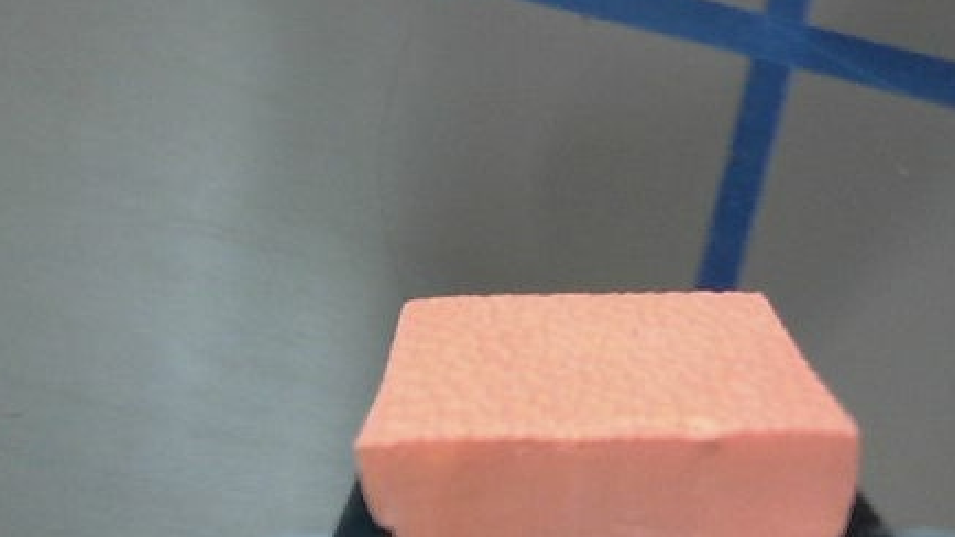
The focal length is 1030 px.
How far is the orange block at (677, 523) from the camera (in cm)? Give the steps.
True size ~ 5.6 cm
Edges: (381, 523), (843, 523)
Apparent size = 843 - 381 = 462 px
Depth = focal length * true size / apparent size = 1030 * 5.6 / 462 = 12.5 cm
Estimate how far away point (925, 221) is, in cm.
23.6
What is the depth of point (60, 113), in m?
0.239
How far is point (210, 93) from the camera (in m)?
0.237
